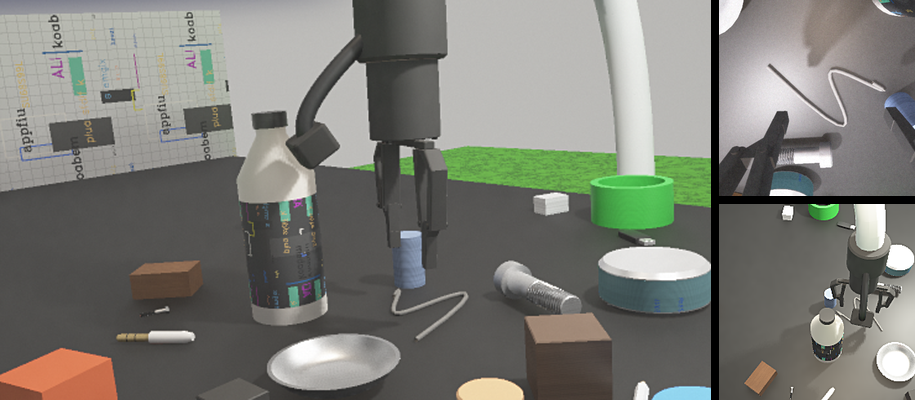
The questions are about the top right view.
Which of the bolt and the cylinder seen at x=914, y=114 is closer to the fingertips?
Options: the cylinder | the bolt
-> the cylinder
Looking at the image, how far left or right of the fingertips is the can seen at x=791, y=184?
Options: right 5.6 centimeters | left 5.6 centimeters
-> left 5.6 centimeters
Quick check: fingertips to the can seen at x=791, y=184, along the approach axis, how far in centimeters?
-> 2.1 centimeters
